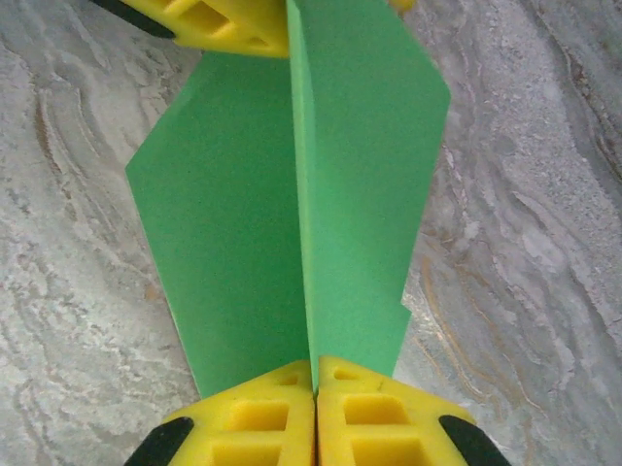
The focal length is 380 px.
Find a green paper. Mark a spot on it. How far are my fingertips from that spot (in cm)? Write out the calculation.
Where the fingertips would meet: at (316, 377), depth ≈ 9.3 cm
Green paper: at (219, 170), depth ≈ 12.2 cm
Ahead = object depth − fingertip depth = 12.2 − 9.3 = 2.9 cm
Right of the fingertips ≈ -3.1 cm
Down from the fingertips ≈ -5.6 cm
Total distance = √(ahead² + right² + down²) = √(2.9² + (-3.1)² + (-5.6)²) = 7.0 cm
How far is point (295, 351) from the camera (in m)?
0.113
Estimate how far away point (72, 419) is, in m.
0.092
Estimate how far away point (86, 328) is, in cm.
9.9
